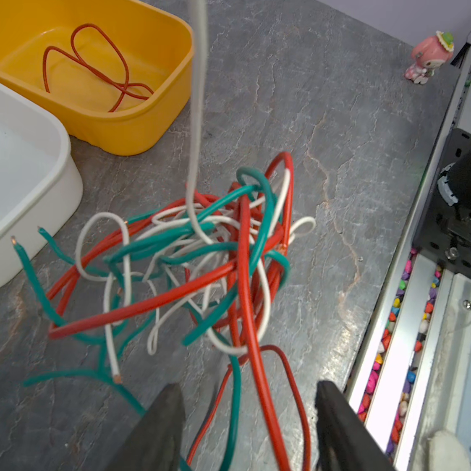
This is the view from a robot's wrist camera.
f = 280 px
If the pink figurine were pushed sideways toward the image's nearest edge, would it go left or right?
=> right
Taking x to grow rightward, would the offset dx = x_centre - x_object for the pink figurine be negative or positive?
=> negative
